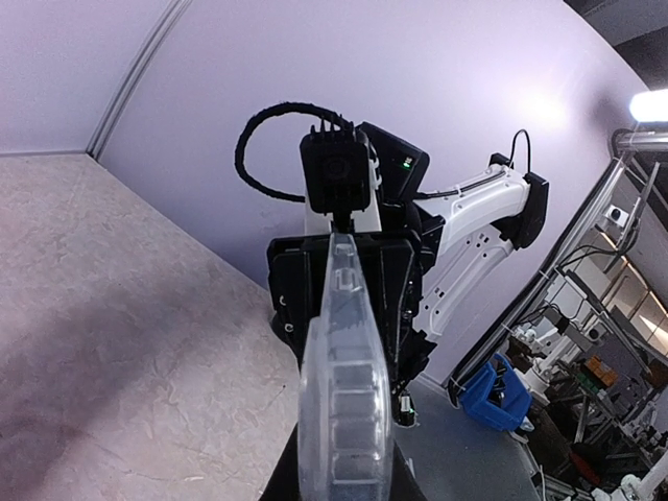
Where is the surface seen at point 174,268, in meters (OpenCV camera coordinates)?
(-0.260, 0.029, 0.561)

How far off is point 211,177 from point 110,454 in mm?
611

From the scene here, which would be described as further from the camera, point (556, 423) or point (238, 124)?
point (556, 423)

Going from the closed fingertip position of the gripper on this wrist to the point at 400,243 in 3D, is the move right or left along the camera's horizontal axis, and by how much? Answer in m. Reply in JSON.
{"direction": "right", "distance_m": 0.038}

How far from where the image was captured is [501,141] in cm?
68.9

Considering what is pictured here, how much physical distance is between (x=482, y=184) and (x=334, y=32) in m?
0.47

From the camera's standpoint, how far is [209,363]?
0.42 m

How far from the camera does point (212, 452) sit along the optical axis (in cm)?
31.1

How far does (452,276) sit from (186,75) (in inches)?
26.60

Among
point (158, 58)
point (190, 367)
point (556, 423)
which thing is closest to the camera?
point (190, 367)

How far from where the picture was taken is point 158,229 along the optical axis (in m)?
0.63

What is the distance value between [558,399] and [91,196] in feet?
14.26

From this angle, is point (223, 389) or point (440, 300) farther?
point (440, 300)

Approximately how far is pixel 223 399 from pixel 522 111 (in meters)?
0.75

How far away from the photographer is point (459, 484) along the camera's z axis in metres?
0.49

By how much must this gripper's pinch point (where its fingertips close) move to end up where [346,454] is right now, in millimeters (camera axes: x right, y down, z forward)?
(0, -18, -41)

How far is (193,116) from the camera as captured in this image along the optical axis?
720 mm

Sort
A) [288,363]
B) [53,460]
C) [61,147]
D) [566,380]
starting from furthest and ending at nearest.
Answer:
1. [566,380]
2. [61,147]
3. [288,363]
4. [53,460]

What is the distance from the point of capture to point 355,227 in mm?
241

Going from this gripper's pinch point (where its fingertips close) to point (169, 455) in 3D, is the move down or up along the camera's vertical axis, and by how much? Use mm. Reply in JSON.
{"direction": "down", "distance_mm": 135}

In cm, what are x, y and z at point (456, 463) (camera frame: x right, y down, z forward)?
(20.9, 36.7, 54.0)

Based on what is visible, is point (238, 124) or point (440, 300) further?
point (238, 124)

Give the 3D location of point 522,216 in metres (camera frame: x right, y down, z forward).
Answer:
(0.256, -0.047, 0.460)

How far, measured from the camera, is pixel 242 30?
67.3cm

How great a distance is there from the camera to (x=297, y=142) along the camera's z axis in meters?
0.72

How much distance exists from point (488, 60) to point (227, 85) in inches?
21.71

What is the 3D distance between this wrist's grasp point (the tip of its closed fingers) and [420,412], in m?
0.61
